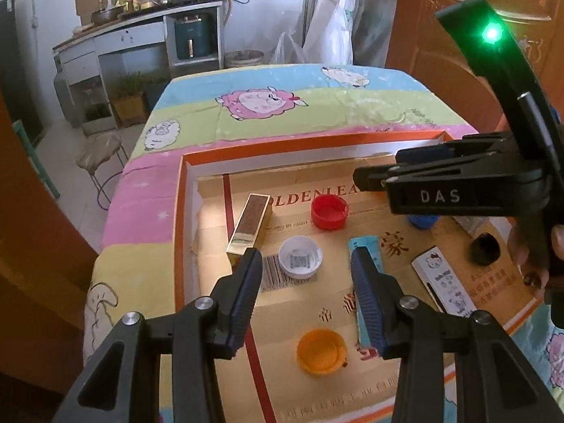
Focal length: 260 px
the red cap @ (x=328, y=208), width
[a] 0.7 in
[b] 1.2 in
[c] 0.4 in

[b] 1.2 in

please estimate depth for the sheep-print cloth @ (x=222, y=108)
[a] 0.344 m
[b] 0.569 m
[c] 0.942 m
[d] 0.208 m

[a] 0.344 m

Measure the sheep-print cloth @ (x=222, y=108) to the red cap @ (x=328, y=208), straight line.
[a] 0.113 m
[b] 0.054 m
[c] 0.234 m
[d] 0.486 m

[c] 0.234 m

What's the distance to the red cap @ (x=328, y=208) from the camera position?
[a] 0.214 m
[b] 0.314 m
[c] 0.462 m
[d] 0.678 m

[a] 0.214 m

